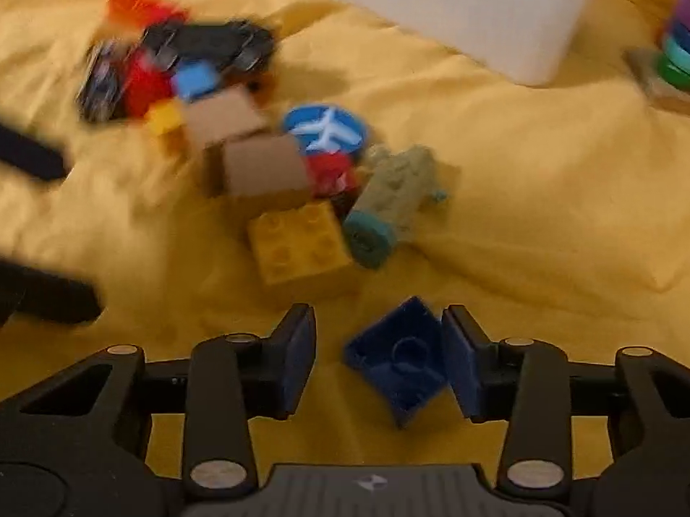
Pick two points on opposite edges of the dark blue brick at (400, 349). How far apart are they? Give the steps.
Real size ~ 3.1 cm
Opposite edges: (376, 321), (438, 395)
Size in the image = sqrt((438 - 376)**2 + (395 - 321)**2) = 97 px
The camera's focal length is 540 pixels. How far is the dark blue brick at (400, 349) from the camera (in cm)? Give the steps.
Distance = focal length * real size / size in the image = 540 * 3.1 / 97 = 17.3 cm
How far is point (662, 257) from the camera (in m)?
0.217
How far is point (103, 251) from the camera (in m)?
0.184
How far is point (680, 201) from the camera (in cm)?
24.1
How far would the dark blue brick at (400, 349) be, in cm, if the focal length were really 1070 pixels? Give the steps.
Distance = focal length * real size / size in the image = 1070 * 3.1 / 97 = 34.2 cm
